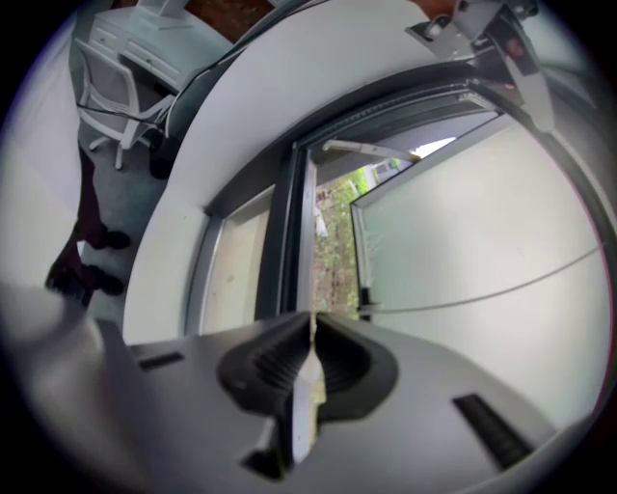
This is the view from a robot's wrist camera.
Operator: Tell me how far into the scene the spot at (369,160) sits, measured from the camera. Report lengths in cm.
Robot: Roughly 42.7 cm.
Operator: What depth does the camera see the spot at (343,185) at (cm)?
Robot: Roughly 193.1 cm.
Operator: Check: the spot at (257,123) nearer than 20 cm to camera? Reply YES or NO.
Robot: NO.
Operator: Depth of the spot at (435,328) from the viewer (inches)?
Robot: Roughly 10.3 in.
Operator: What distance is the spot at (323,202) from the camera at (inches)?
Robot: Roughly 80.5 in.
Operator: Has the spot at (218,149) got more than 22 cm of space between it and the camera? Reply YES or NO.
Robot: YES.
